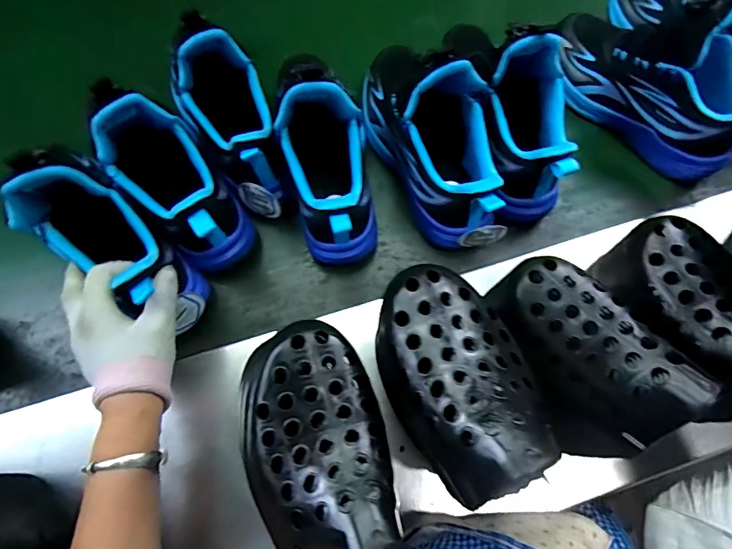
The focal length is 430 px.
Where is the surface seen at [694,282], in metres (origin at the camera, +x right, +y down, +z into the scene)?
(0.238, 0.006, 0.303)

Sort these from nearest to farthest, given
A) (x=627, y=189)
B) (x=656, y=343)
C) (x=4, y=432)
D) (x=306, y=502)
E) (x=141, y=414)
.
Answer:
(x=306, y=502)
(x=656, y=343)
(x=141, y=414)
(x=4, y=432)
(x=627, y=189)

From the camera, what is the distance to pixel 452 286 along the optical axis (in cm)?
27.6

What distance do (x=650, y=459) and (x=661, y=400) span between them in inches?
6.36

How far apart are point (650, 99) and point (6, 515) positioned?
704 mm

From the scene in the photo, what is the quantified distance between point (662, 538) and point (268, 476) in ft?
1.452

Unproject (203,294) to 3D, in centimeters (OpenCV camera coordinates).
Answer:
(-16.2, 2.1, 44.1)

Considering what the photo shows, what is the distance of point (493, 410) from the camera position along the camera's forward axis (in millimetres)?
227

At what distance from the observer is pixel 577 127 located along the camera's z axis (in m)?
0.535

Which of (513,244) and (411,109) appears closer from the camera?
(411,109)

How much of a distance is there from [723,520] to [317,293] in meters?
0.469

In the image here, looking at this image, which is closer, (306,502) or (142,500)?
(306,502)

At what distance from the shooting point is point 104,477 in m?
0.309

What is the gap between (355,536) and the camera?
0.223 m

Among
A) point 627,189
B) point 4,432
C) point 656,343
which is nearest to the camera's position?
point 656,343

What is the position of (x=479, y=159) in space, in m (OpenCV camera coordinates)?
(0.112, -0.112, 0.423)

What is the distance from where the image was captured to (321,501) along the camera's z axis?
0.238m

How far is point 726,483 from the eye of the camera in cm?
42.9

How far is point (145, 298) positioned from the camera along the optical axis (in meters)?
0.360

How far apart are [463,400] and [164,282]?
0.907 ft

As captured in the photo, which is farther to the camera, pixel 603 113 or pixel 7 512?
pixel 603 113

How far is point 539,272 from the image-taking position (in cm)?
32.3

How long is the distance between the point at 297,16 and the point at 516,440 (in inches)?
42.30
